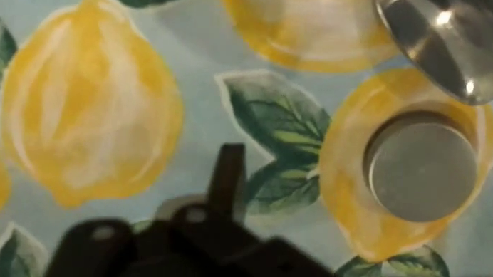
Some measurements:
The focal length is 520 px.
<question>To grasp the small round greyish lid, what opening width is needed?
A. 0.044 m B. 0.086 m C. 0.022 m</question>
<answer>A.</answer>
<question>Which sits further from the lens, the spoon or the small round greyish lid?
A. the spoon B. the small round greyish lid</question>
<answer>B.</answer>
